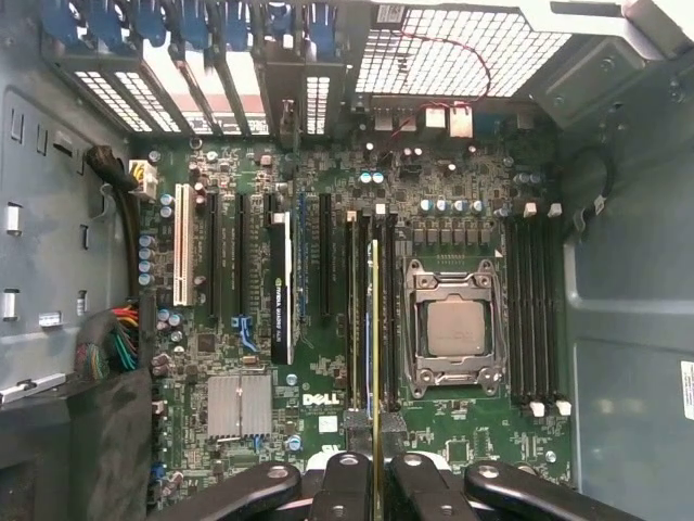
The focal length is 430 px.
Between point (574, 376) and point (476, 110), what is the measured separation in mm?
213

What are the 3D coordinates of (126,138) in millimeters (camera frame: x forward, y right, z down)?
(303, -156, -91)

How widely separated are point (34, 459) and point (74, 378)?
0.190 ft

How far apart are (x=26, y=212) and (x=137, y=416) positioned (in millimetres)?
132

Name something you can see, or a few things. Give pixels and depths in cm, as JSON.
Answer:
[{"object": "finned heat sink", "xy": [240, 405], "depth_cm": 30.0}, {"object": "black card", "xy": [280, 287], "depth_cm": 24.8}, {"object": "CPU socket", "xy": [454, 327], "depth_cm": 31.8}]

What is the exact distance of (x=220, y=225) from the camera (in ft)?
1.032

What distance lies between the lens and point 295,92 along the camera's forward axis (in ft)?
0.815

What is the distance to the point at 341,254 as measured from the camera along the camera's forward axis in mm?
323

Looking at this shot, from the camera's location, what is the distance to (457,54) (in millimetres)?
248

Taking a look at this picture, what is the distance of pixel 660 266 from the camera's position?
0.248 m

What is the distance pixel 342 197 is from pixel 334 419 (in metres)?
0.165

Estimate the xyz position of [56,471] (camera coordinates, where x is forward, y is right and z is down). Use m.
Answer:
(0.185, -0.126, 0.089)

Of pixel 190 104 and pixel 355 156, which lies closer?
pixel 190 104

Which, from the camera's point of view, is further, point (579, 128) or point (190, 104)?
point (579, 128)

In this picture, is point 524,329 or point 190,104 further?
point 524,329

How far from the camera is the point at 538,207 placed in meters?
0.325

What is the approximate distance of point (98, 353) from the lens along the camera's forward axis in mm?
238

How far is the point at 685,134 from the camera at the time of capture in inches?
8.91
